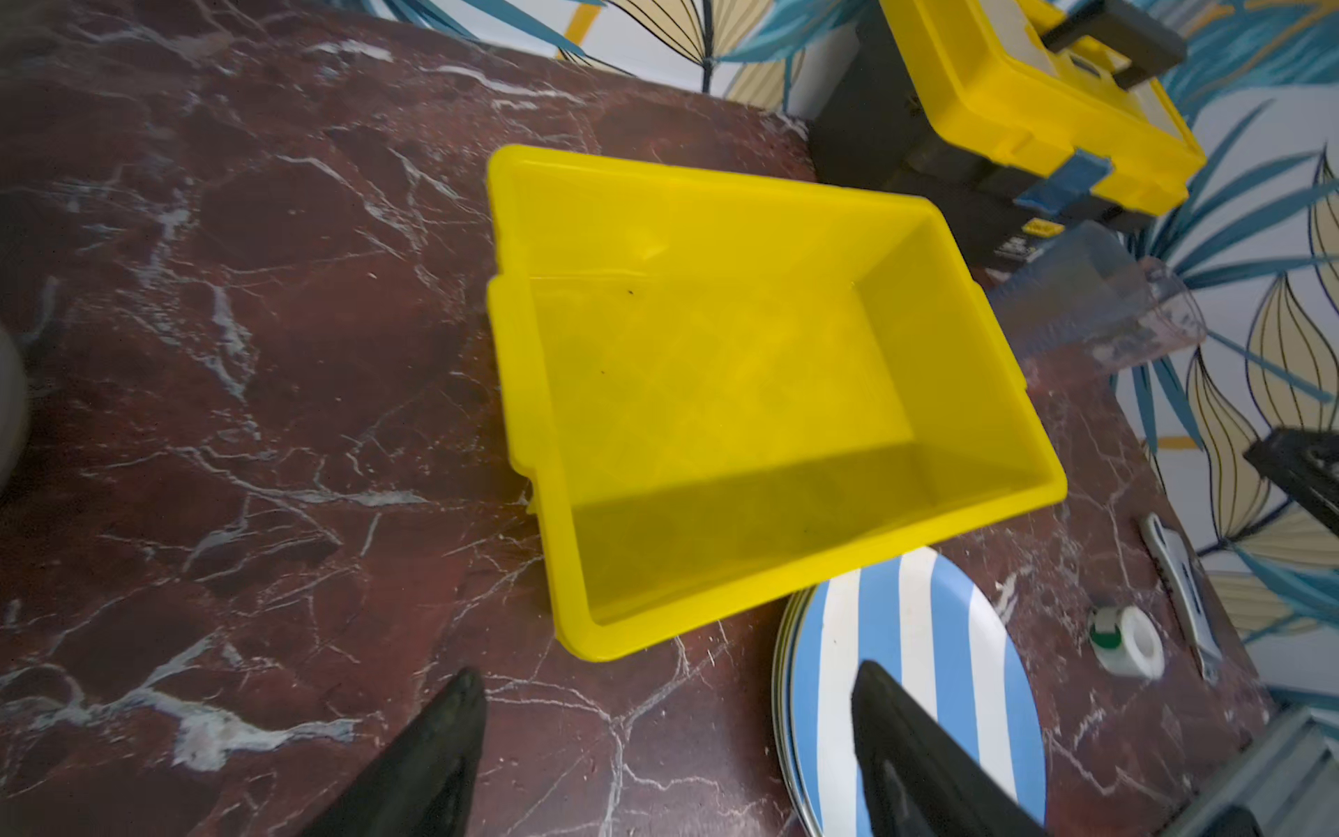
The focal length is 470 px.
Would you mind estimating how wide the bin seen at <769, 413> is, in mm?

240 millimetres

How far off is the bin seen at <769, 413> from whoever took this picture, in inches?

15 inches

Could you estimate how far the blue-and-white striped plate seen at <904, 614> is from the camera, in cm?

33 centimetres

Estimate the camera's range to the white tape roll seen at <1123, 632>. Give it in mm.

415 millimetres

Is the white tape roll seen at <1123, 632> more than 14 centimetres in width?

no

